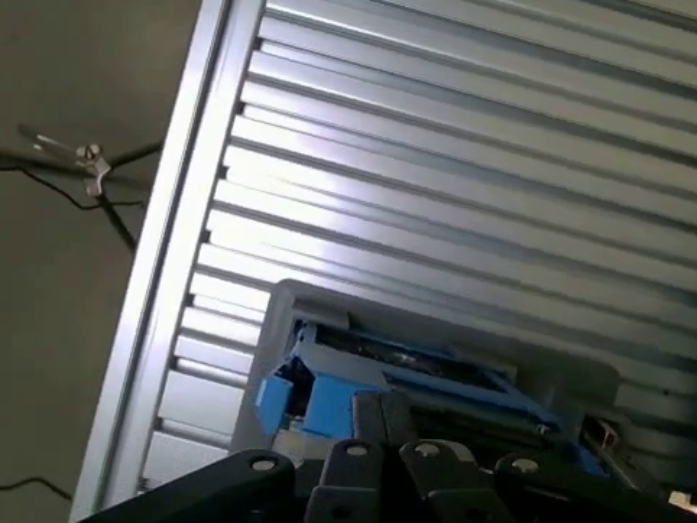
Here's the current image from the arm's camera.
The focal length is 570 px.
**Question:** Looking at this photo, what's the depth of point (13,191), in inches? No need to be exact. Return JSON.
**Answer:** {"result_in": 47}

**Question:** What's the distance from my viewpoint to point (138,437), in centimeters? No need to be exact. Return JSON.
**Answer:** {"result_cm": 35}

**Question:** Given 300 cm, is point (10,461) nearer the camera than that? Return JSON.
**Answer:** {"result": true}

